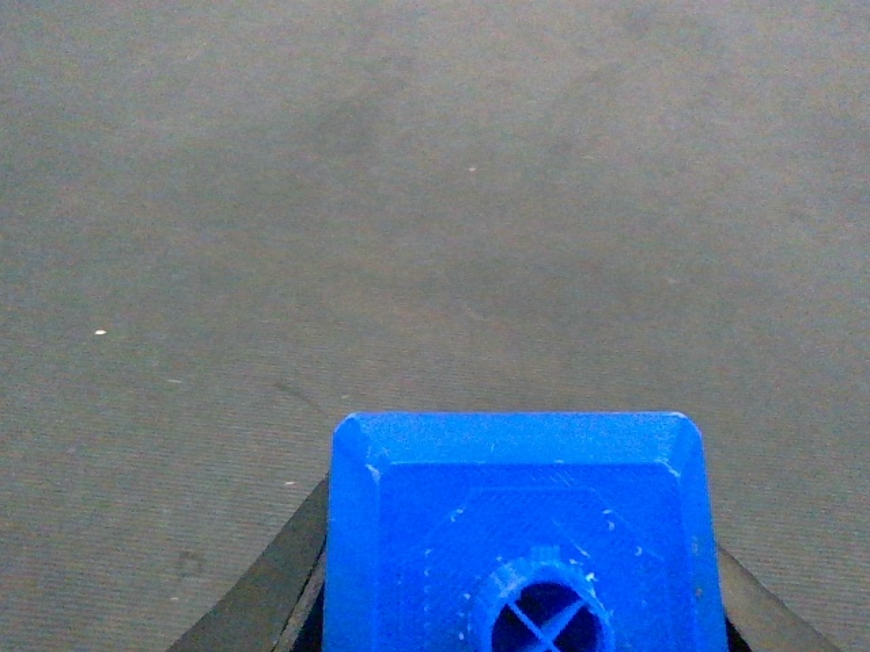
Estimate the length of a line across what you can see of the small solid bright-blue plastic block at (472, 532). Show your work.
Actual size ≈ 4.7 cm
Opposite edges: (328, 532), (712, 532)
Size in pixels = 712 - 328 = 384 px
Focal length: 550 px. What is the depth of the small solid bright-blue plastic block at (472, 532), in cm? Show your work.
Distance = focal length × actual size / size in pixels = 550 × 4.7 / 384 = 6.7 cm
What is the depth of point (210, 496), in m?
0.28
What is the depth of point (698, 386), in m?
0.32
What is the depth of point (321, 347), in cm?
33.5
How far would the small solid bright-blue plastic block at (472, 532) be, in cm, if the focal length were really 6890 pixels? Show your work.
Distance = focal length × actual size / size in pixels = 6890 × 4.7 / 384 = 84.3 cm
